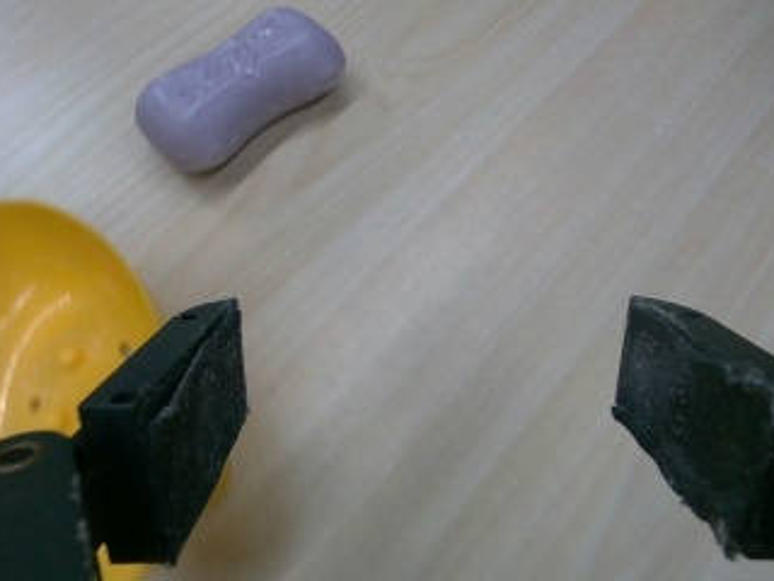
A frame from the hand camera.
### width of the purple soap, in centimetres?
3.8 cm.

